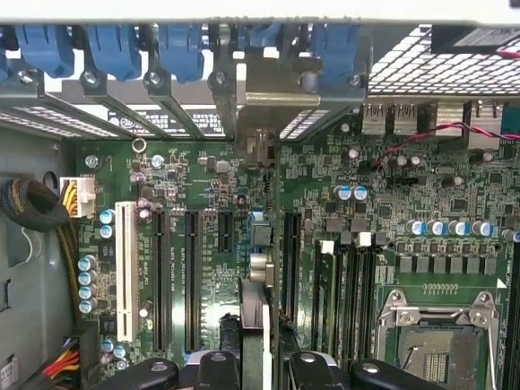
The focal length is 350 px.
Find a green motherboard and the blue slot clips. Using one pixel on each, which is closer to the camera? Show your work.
Green motherboard: at (394, 220), depth ≈ 21.8 cm
Blue slot clips: at (182, 45), depth ≈ 9.5 cm
Compare the depths: 9.5 < 21.8
Closer: blue slot clips
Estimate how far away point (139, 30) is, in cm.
10.0
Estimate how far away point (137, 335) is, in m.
0.228
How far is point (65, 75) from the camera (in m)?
0.106
